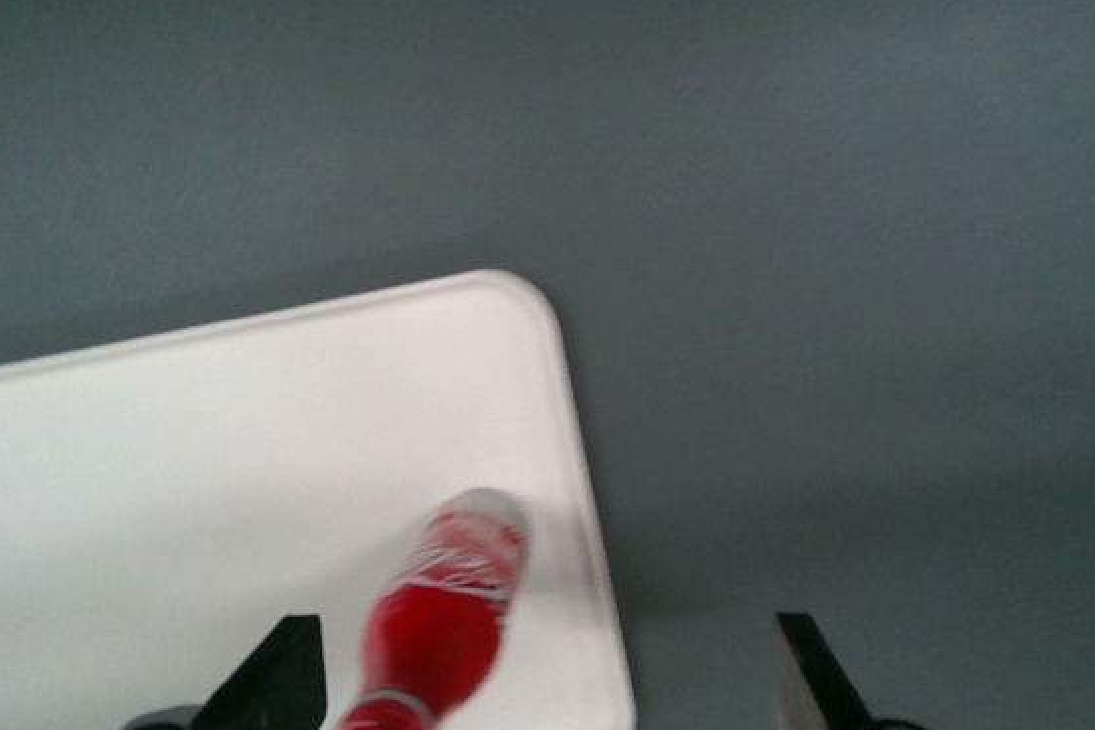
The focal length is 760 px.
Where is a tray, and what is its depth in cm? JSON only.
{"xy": [168, 493], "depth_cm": 37.7}
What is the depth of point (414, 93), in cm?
35.7
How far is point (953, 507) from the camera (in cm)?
38.2
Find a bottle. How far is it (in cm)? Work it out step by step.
Pixel: (435, 624)
Endpoints: (369, 617), (480, 687)
Apparent size = √((480 − 369)² + (687 − 617)²) = 131 px
True size ≈ 4.6 cm
Distance from the camera = focal length × true size ÷ apparent size = 760 × 4.6 ÷ 131 = 26.7 cm
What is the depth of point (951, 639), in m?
0.392
